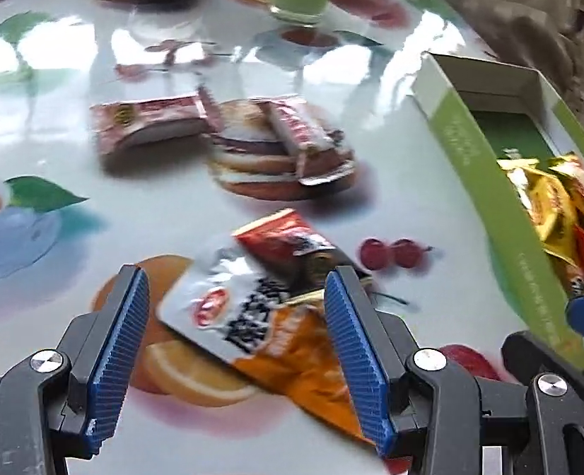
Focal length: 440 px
Prompt: For the log: distance between the spot at pixel (498, 408) and the spot at pixel (362, 131), in m? Reply in plain English.
Response: Somewhere around 0.232 m.

Prompt: Depth reading at the spot at pixel (362, 131), in m? Reply in plain English.
Response: 0.283 m from the camera.

Prompt: depth of the spot at pixel (498, 408)
(Unit: m) Reply in plain English.
Response: Maybe 0.076 m.

Prompt: Relative to the camera, is the spot at pixel (184, 185) farther off than the spot at pixel (138, 37)? (Y/N)
Response: N

Prompt: the camera and the spot at pixel (375, 55) less than 0.2 m apart? (Y/N)
Response: N

Prompt: Looking at this photo, is the spot at pixel (231, 63) farther from the camera than the spot at pixel (109, 455)? (Y/N)
Response: Y

